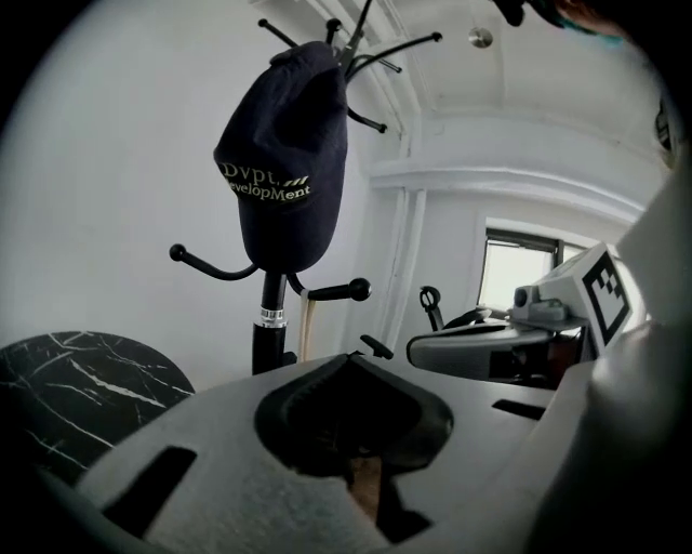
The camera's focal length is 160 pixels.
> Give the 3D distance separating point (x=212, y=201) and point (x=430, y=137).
Roughly 2.02 m.
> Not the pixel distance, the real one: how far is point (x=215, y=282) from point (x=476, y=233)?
Roughly 1.91 m.
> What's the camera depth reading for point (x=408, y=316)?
Roughly 1.47 m.
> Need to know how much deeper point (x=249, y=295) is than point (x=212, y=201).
Roughly 0.21 m.
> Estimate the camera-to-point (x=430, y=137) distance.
Roughly 1.32 m.
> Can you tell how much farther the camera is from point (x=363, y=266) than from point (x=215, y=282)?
Roughly 1.01 m.
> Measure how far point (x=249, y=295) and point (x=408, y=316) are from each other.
Roughly 1.32 m.
